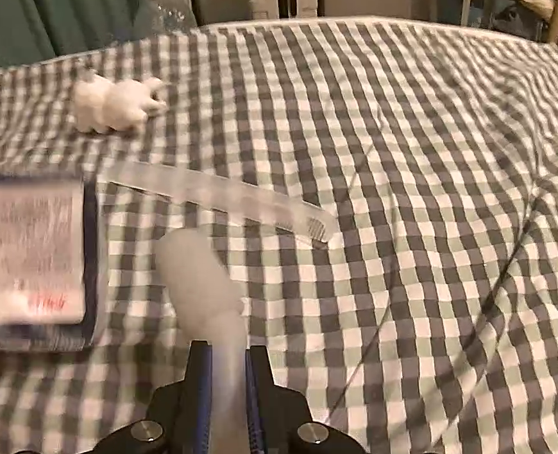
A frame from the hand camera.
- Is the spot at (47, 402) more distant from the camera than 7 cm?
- Yep
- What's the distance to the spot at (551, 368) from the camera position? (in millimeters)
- Looks like 157 mm.
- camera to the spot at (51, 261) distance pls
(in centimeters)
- About 14.7 cm from the camera.
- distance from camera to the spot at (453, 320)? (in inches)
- The depth is 7.3 in.
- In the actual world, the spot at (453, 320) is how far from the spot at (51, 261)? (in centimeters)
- Roughly 19.3 cm in a straight line.
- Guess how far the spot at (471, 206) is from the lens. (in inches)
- 9.0 in.
